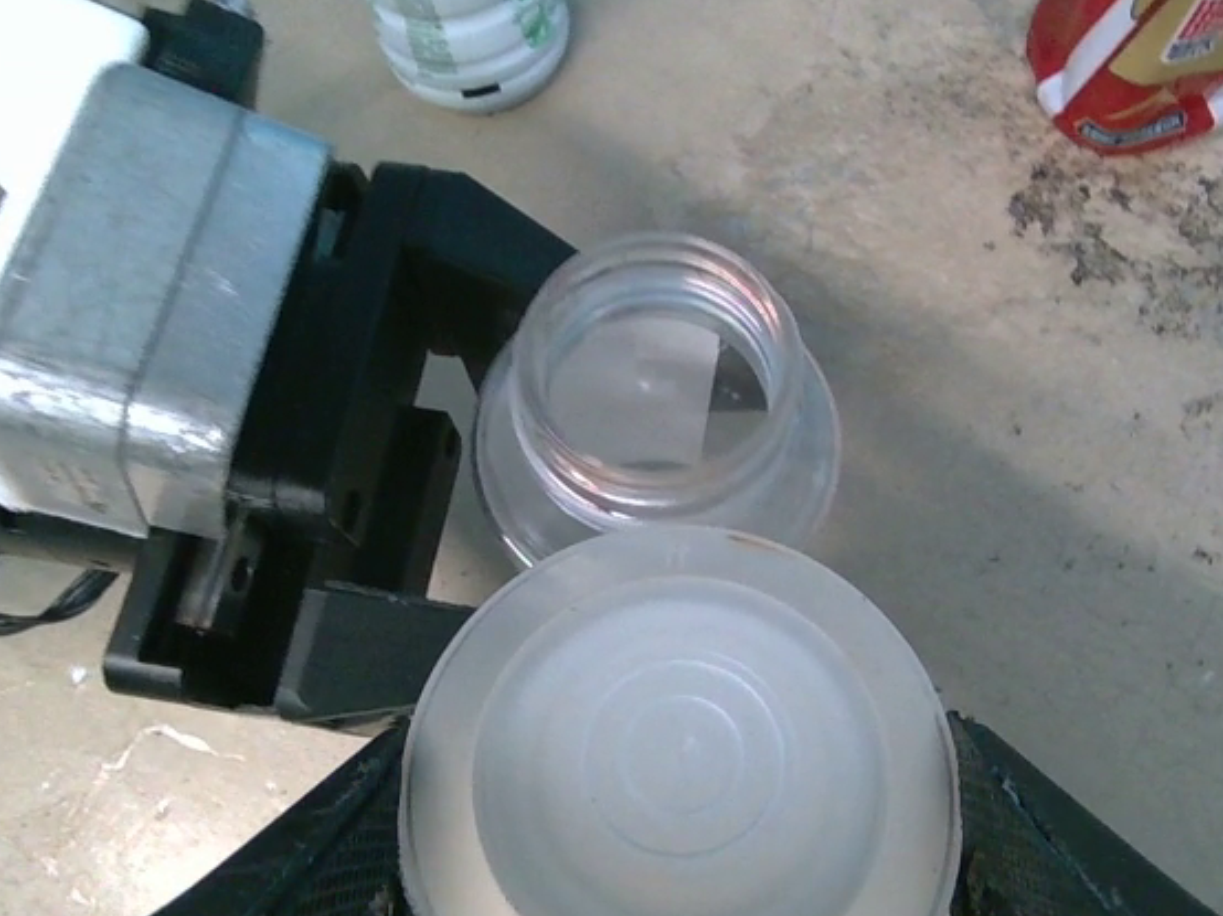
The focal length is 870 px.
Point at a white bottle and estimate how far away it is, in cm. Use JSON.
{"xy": [473, 23], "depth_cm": 27.1}
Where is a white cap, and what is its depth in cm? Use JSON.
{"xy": [678, 780], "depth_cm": 8.9}
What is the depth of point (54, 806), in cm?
23.5
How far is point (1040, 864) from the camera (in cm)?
6.6
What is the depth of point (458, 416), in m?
0.27
